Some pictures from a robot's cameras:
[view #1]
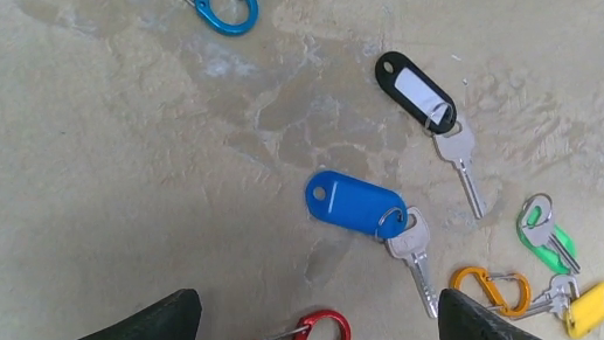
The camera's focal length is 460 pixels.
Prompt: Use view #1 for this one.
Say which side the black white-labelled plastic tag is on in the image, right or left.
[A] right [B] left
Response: [A]

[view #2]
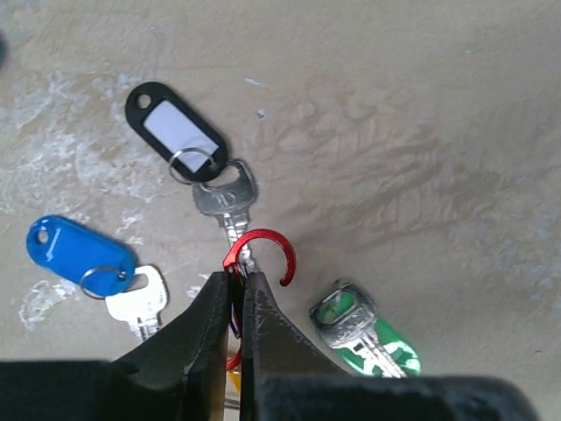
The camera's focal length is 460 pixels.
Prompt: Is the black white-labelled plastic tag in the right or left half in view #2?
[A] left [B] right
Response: [A]

